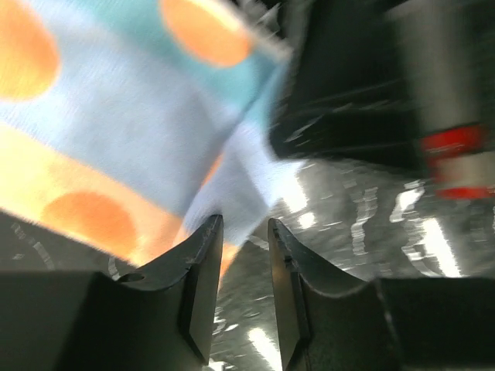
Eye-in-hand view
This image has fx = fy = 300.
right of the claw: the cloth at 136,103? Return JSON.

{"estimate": false}

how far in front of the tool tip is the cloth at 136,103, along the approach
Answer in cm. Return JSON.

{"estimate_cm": 3.2}

